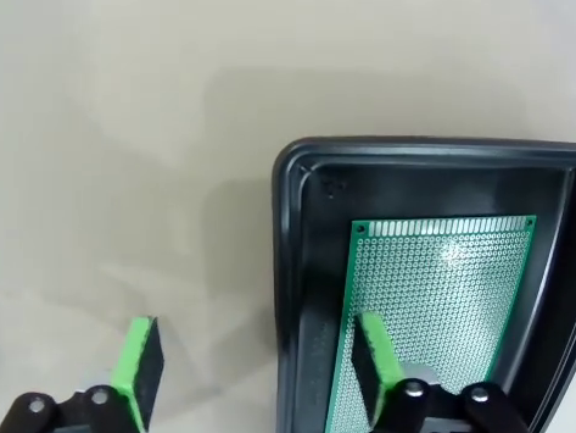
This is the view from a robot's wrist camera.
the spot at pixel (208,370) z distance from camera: 170 mm
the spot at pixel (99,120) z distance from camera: 128 mm
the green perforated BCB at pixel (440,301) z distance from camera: 169 mm
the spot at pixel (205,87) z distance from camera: 129 mm
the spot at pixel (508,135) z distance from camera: 148 mm
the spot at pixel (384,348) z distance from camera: 127 mm
